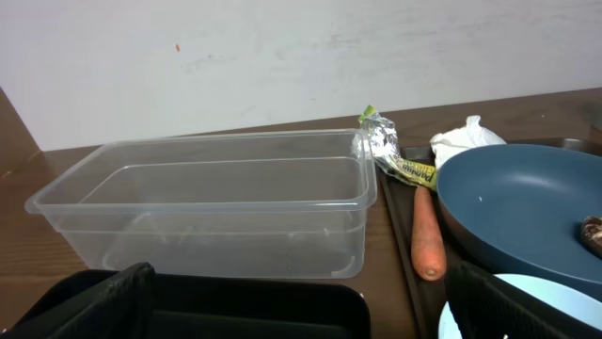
Using the camera axes x right, y down, z forward, what are the x, y, z coordinates of the white tissue in inches?
(8.0, -1.5, 16.7)
from the fingertips to the carrot, what's the x, y, z offset in inches? axes are x right, y down, z forward.
(4.2, 1.7, 6.4)
